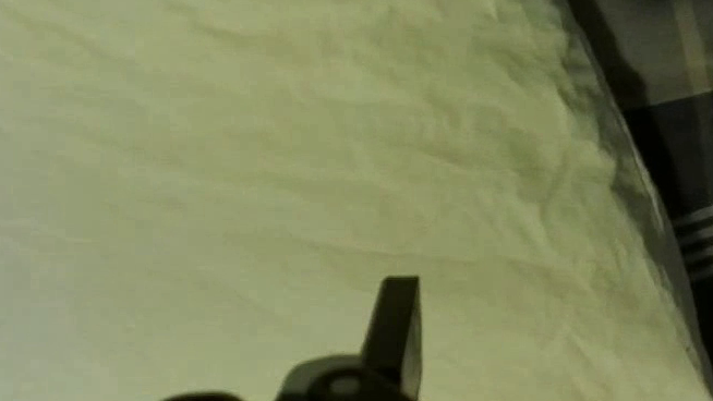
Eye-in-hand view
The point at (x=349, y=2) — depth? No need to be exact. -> Maybe 31 cm.
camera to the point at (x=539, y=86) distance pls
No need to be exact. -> Somewhere near 30 cm.
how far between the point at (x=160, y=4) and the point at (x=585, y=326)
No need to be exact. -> That's roughly 21 cm.
